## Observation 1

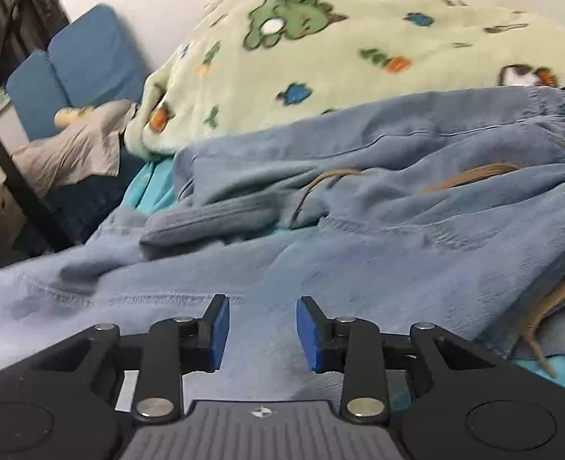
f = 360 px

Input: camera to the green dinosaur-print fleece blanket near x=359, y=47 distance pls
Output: About 20 inches
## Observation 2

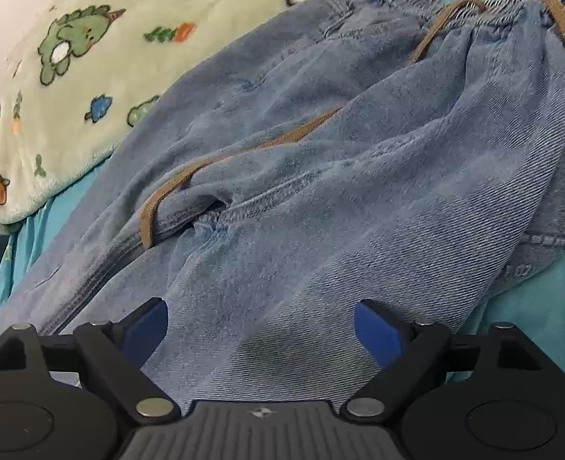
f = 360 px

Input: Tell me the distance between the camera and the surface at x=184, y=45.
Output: About 17 inches
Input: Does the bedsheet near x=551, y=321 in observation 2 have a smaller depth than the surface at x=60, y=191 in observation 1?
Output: Yes
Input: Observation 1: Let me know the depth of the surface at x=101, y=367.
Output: About 3 inches
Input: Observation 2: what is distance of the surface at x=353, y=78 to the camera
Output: About 10 inches
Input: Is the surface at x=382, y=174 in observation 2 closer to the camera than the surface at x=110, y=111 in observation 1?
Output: Yes
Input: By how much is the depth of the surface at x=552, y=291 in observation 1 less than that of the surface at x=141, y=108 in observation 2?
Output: 10 inches
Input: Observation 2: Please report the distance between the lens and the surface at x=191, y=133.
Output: About 13 inches
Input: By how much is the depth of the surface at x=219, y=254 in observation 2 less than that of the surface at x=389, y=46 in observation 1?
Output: 11 inches
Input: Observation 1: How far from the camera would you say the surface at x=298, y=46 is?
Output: About 21 inches
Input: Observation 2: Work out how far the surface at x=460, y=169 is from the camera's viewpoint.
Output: About 5 inches
